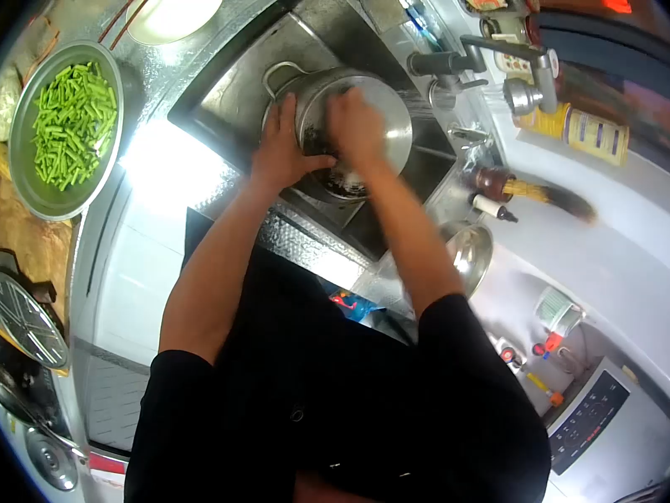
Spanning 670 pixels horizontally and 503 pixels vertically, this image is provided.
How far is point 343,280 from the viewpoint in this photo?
604 mm

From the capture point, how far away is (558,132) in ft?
1.220

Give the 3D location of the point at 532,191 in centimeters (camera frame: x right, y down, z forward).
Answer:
(54.6, -16.5, 54.7)

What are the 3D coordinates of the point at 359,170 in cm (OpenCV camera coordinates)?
(3.7, -12.8, 39.0)

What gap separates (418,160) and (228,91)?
0.716m

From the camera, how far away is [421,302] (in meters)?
0.342

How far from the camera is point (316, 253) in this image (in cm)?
53.4

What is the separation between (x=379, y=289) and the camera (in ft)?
2.270

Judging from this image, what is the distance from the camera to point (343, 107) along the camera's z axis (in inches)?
14.08

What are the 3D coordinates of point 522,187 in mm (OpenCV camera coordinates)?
(520, -178, 562)

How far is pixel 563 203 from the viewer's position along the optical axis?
47.9cm

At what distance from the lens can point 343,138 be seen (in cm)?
37.6

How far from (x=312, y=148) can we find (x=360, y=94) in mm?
123

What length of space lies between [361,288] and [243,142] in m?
0.457

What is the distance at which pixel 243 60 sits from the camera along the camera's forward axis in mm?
418

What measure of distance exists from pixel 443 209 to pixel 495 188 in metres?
0.169
